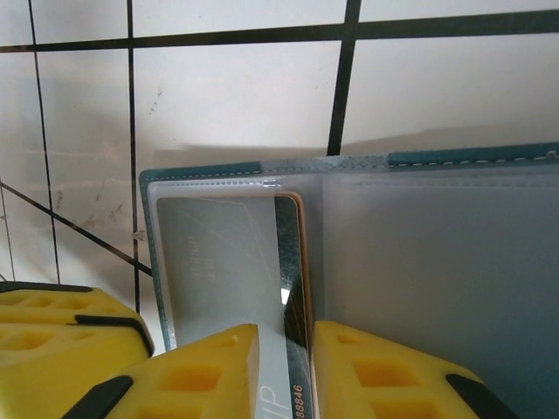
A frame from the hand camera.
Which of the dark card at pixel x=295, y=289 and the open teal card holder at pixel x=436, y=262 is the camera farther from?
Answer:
the dark card
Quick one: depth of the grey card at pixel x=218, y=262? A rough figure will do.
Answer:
11 cm
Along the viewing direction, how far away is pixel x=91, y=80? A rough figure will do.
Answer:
17 cm
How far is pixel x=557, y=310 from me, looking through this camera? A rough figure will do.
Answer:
6 cm
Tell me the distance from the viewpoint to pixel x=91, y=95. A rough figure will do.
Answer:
17 cm
